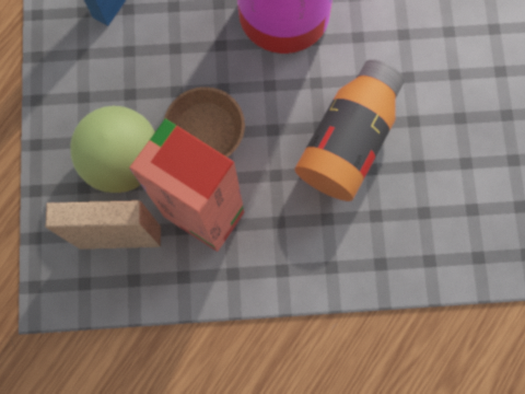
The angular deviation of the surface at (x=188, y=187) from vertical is 90 degrees.
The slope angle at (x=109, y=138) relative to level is 7 degrees.
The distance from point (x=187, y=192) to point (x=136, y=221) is 2.3 in.
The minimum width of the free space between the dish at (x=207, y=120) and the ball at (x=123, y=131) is 0.3 in.
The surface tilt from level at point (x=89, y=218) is 1 degree.
